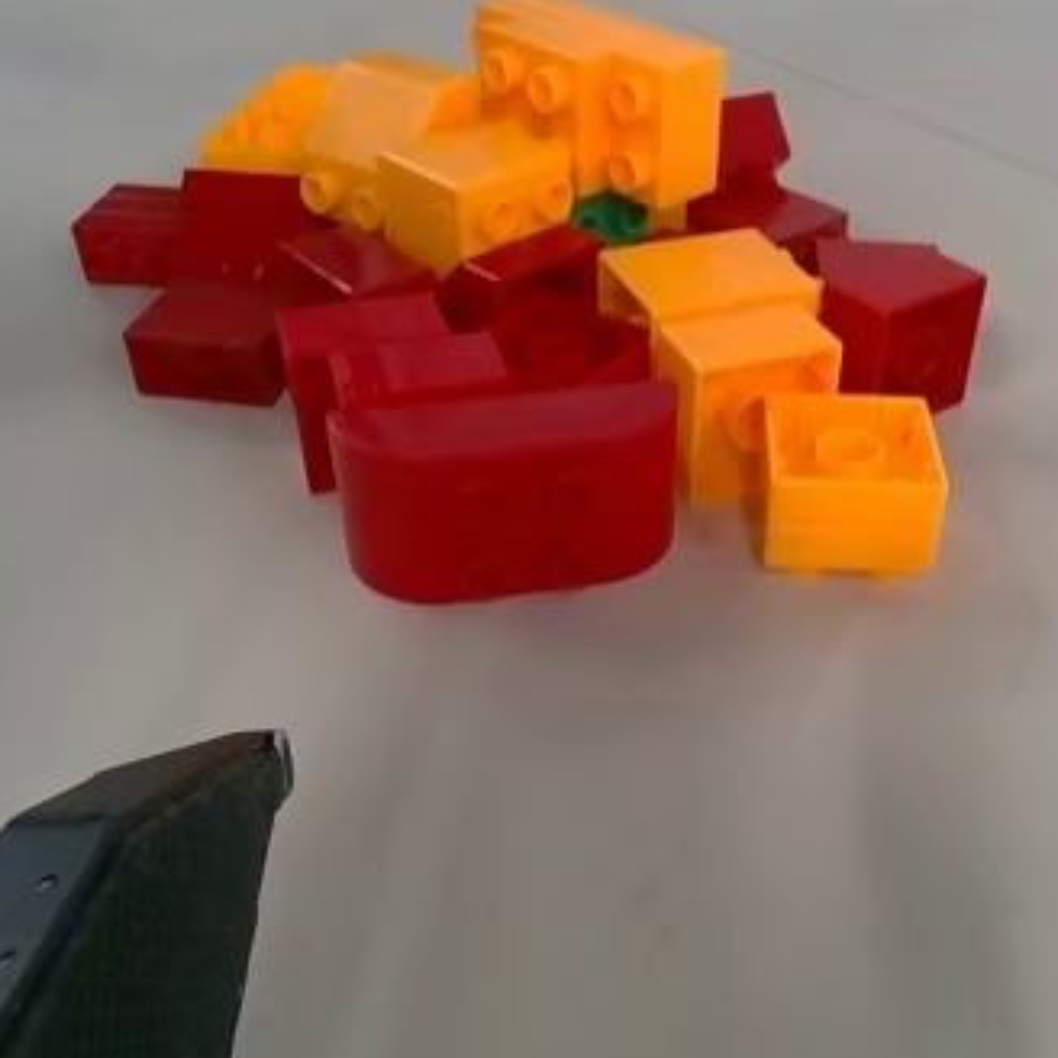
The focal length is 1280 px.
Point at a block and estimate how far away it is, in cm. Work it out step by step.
Pixel: (856, 466)
Endpoints: (769, 485), (946, 485)
Size in the image = 946 - 769 = 177 px
Actual size: about 3.0 cm
Depth = focal length * actual size / size in the image = 1280 * 3.0 / 177 = 21.7 cm
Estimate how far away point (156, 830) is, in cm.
7.6
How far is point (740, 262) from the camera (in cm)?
24.4
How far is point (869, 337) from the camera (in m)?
0.241
